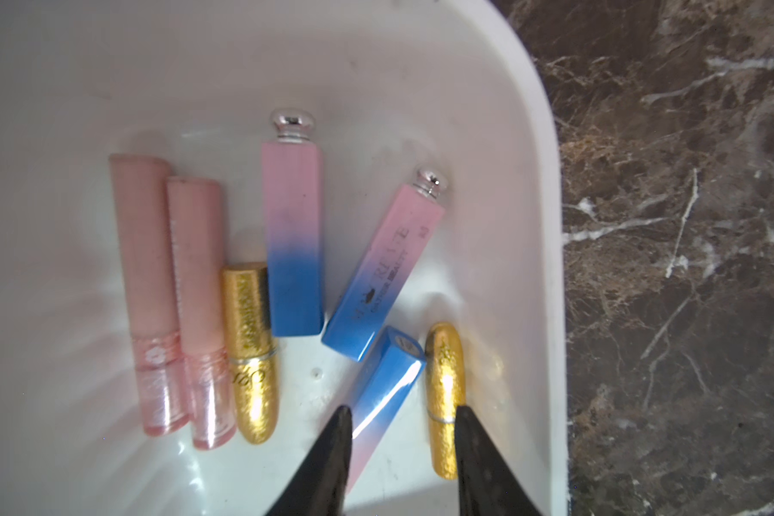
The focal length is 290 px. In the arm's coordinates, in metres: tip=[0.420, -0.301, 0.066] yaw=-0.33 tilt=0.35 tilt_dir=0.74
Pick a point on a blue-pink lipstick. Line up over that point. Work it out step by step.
Blue-pink lipstick: pixel (389, 389)
Spot straight below the gripper: (392, 373)
Error right in the picture ≈ -0.002 m
Error up in the picture ≈ -0.007 m
Picture right, in the arm's axes = (cos(yaw), sin(yaw)) = (cos(-0.33), sin(-0.33)) = (0.946, -0.324)
Picture up, in the arm's axes = (-sin(yaw), cos(yaw)) = (0.324, 0.946)
Move = error right × picture right + error up × picture up = -0.002 × (0.946, -0.324) + (-0.007) × (0.324, 0.946) = (-0.004, -0.006) m
Target = tip + move = (0.420, -0.301) + (-0.004, -0.006) = (0.416, -0.307) m
Length of the move = √((-0.004)² + (-0.006)²) = 0.007 m
Already lined up (within 0.02 m)? 0.007 < 0.02, so yes
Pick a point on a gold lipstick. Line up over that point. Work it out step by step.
Gold lipstick: pixel (446, 402)
Spot straight below the gripper: (392, 373)
Error right in the picture ≈ 0.024 m
Error up in the picture ≈ -0.017 m
Picture right, in the arm's axes = (cos(yaw), sin(yaw)) = (cos(-0.33), sin(-0.33)) = (0.946, -0.324)
Picture up, in the arm's axes = (-sin(yaw), cos(yaw)) = (0.324, 0.946)
Move = error right × picture right + error up × picture up = 0.024 × (0.946, -0.324) + (-0.017) × (0.324, 0.946) = (0.017, -0.024) m
Target = tip + move = (0.420, -0.301) + (0.017, -0.024) = (0.437, -0.325) m
Length of the move = √(0.017² + (-0.024)²) = 0.029 m
Already lined up (within 0.02 m)? 0.029 ≥ 0.02, so no
